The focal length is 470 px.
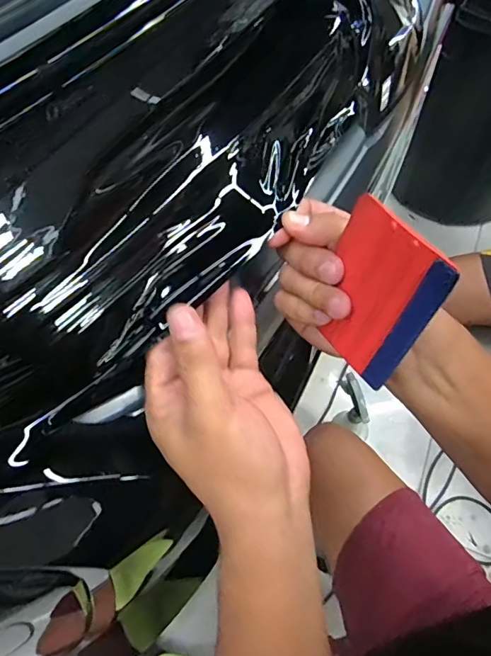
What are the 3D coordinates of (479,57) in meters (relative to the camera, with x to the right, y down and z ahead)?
(0.501, -0.580, 1.005)

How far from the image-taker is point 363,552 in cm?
55.8

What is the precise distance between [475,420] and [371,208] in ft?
0.567

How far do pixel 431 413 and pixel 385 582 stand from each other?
0.315 meters

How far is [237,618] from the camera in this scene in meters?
0.257

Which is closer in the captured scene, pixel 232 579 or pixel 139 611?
pixel 232 579

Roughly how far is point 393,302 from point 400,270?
19 millimetres

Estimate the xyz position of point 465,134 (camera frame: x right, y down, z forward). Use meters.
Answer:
(0.560, -0.490, 1.192)

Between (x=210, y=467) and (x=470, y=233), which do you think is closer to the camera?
(x=210, y=467)

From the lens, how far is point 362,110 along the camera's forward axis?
0.420 meters

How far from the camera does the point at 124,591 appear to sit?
54.3cm

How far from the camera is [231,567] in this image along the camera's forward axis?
25.0 cm

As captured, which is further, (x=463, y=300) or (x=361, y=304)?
(x=463, y=300)

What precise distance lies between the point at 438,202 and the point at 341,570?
1171 mm

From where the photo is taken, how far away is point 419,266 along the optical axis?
0.238 m

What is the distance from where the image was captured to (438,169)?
1.324 metres

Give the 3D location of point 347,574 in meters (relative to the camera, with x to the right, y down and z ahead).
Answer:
(0.121, 0.292, 0.557)

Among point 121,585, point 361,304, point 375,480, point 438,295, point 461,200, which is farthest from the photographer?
point 461,200

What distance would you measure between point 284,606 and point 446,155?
1307mm

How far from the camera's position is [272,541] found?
0.246 metres

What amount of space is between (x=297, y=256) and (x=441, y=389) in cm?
13.5

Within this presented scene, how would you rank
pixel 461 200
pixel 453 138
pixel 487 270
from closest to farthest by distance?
pixel 487 270 → pixel 453 138 → pixel 461 200

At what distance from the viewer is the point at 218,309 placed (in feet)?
0.962
